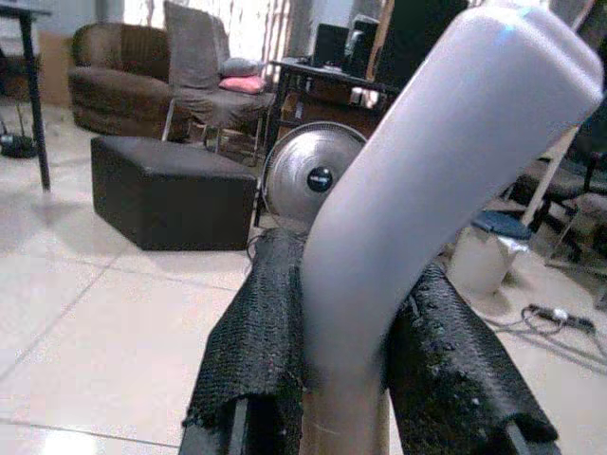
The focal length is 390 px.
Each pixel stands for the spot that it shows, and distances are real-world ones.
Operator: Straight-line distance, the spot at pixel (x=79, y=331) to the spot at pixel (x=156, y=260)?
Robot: About 336 millimeters apart.
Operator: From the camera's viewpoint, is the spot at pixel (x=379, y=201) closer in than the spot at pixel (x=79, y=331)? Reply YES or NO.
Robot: YES
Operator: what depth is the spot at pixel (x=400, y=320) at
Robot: Approximately 69 millimeters.
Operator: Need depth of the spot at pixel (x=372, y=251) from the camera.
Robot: 66 millimeters from the camera.
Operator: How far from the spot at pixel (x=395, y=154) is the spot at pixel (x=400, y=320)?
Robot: They're about 30 millimeters apart.
